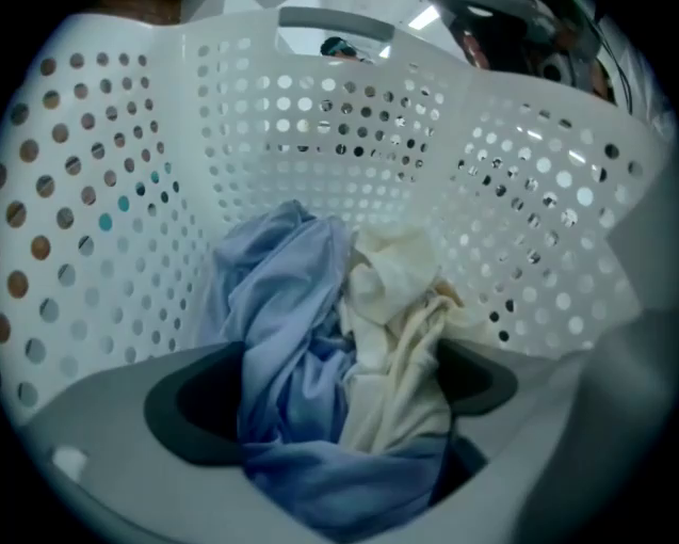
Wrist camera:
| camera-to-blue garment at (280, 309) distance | 8.4 centimetres |
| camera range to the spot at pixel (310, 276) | 8.8 centimetres |
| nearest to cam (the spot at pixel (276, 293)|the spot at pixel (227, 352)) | The spot at pixel (227, 352) |
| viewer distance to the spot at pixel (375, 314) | 8.5 centimetres |
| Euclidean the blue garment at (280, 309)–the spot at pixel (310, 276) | 2.5 centimetres |
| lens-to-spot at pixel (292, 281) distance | 8.8 centimetres |
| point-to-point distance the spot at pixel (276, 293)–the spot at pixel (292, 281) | 1.2 centimetres |
